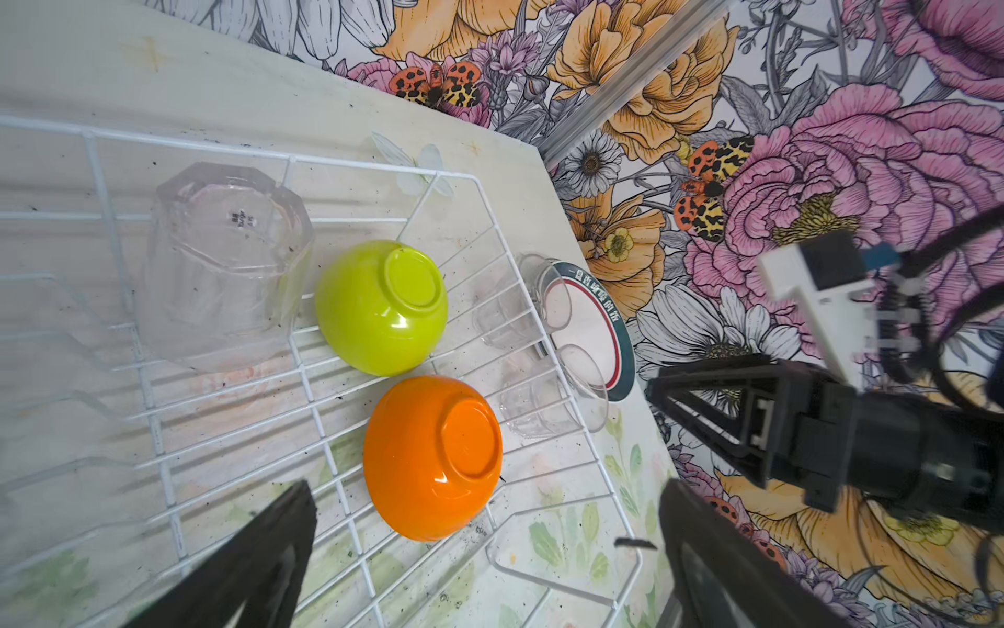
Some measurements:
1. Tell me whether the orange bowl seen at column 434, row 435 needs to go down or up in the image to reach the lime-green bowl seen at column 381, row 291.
Up.
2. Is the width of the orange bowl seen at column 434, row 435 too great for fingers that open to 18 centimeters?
Nope.
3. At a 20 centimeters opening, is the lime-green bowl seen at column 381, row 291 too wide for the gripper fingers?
Nope.
